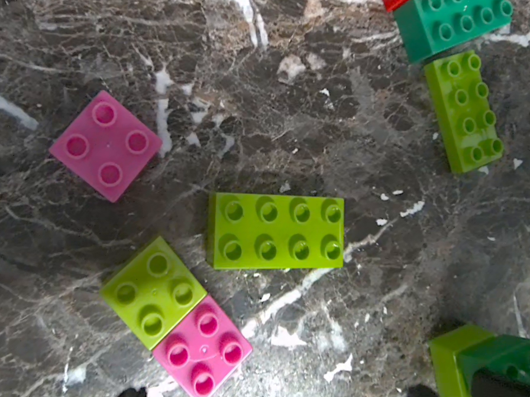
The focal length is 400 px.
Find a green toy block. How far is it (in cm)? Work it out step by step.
Location: (265, 229)
Endpoints: (208, 230), (343, 233)
Span in the image = √((343 - 208)² + (233 - 230)²) = 135 px
Actual span ≈ 6.5 cm
Depth = focal length · actual span / span in the image = 400 · 6.5 / 135 = 19.3 cm
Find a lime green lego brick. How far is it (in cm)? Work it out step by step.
Location: (466, 119)
Endpoints: (449, 57), (479, 167)
Span in the image = √((479 - 449)² + (167 - 57)²) = 114 px
Actual span ≈ 6.2 cm
Depth = focal length · actual span / span in the image = 400 · 6.2 / 114 = 21.8 cm
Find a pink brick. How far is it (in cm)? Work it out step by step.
Location: (107, 146)
Endpoints: (80, 177), (132, 115)
Span in the image = √((132 - 80)² + (177 - 115)²) = 81 px
Actual span ≈ 3.1 cm
Depth = focal length · actual span / span in the image = 400 · 3.1 / 81 = 15.3 cm
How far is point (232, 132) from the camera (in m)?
0.200
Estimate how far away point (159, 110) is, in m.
0.189
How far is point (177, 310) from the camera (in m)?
0.167
